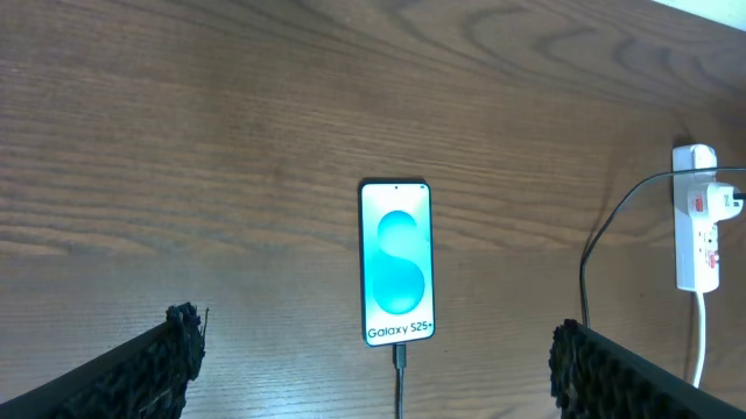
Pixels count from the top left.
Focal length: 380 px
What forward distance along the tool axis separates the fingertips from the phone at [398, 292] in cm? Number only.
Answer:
22.7
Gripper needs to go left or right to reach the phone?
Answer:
right
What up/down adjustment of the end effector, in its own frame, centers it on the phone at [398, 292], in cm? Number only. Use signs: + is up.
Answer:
-16.4
